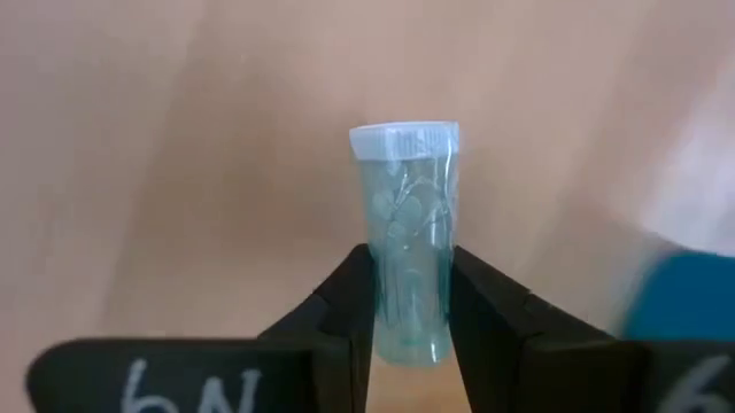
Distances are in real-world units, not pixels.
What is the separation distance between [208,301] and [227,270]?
1.2cm

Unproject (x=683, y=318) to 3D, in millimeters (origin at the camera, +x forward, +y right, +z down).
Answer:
(153, 132, 47)

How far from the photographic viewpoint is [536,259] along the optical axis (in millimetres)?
163

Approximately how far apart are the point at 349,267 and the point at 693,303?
15.3 centimetres

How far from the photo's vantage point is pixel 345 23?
11.8 centimetres

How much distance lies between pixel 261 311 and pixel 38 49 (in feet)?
0.319

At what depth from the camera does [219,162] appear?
0.376 ft

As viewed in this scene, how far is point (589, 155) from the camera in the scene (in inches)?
6.30

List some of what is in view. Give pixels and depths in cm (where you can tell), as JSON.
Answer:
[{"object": "small teal-clear medicine bottle", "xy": [404, 230]}, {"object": "white cap", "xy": [404, 140], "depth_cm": 9.3}]

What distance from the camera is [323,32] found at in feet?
0.382

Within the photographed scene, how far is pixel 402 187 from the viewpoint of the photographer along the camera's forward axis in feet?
0.322

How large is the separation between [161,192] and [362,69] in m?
0.074

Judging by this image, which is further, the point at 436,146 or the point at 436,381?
the point at 436,381

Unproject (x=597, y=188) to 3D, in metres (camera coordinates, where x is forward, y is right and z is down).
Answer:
(0.165, 0.104, -0.008)

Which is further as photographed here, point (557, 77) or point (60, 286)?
point (557, 77)

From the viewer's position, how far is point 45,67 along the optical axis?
3.81 inches

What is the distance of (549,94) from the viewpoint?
5.79 inches

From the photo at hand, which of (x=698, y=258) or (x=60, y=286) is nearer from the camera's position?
(x=60, y=286)
